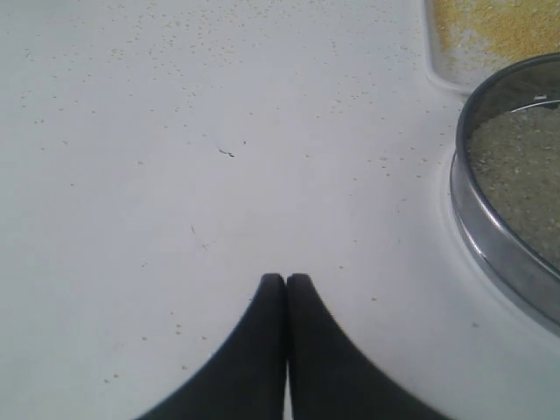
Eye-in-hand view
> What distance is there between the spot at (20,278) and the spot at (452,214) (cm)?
Roughly 26.5 centimeters in a straight line.
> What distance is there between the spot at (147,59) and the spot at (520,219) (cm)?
Roughly 33.7 centimeters in a straight line.
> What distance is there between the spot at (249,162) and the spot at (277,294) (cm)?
Roughly 21.5 centimeters in a straight line.
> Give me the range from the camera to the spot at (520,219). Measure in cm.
That's 25.5 centimeters.
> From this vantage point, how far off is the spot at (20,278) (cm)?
It's roughly 25.9 centimeters from the lens.
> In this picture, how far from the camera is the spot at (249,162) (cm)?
31.0 centimeters.
